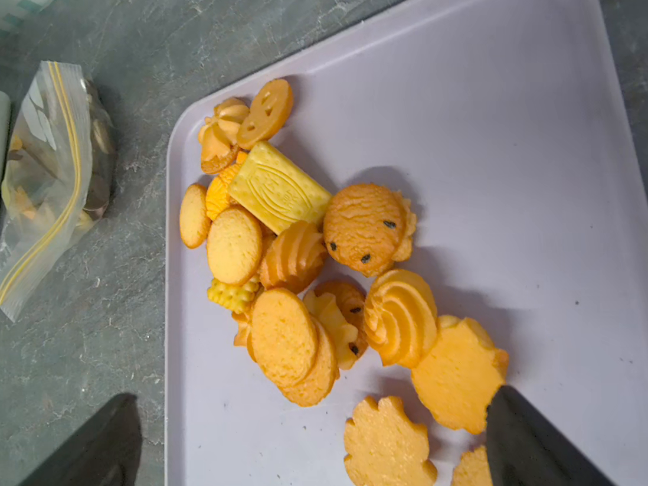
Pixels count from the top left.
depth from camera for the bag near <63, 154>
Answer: 29.9 centimeters
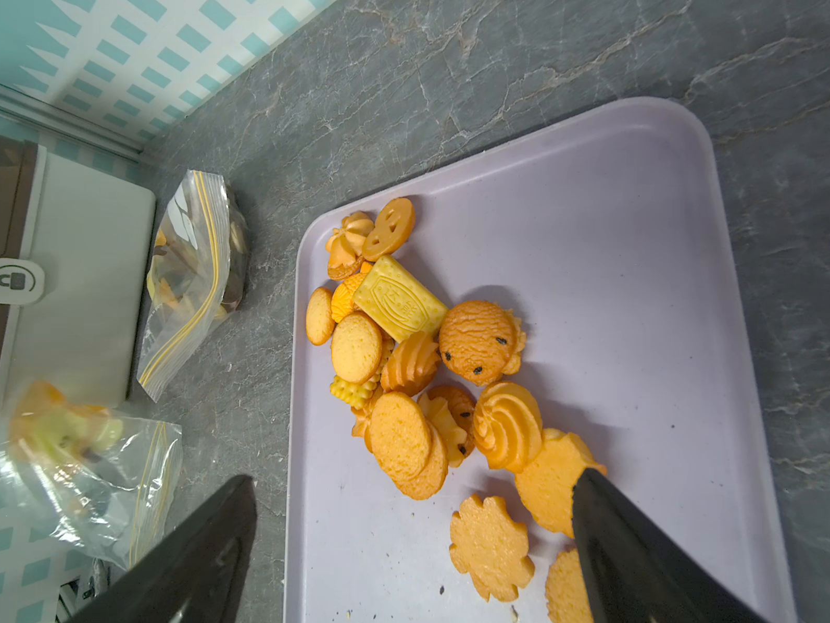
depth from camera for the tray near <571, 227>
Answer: 18.4 centimeters
